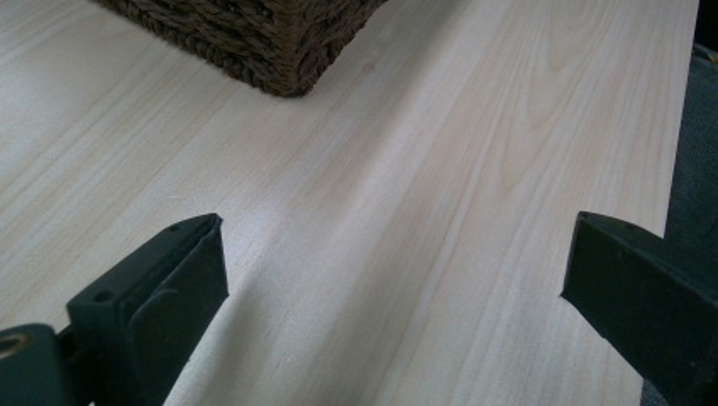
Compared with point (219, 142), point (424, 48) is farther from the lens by 3.8 cm.
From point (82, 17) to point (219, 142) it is 8.8 cm.
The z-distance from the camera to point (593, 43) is 20.4 cm.
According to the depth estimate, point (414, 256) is 13.6 cm from the camera.
